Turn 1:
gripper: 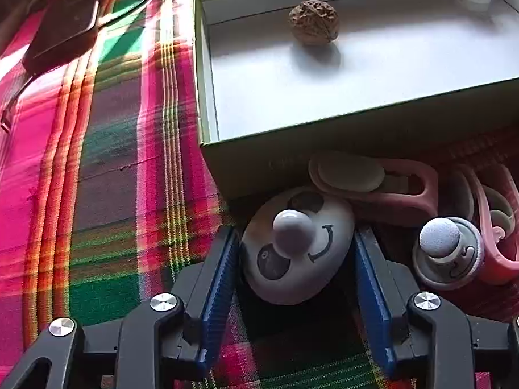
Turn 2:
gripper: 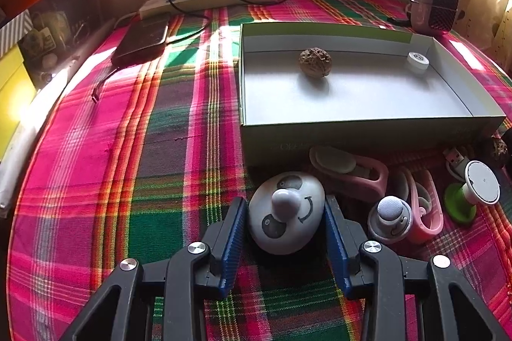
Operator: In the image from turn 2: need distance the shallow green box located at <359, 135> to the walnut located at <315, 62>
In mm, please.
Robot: 88
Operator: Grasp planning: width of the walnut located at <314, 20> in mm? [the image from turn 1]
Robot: 27
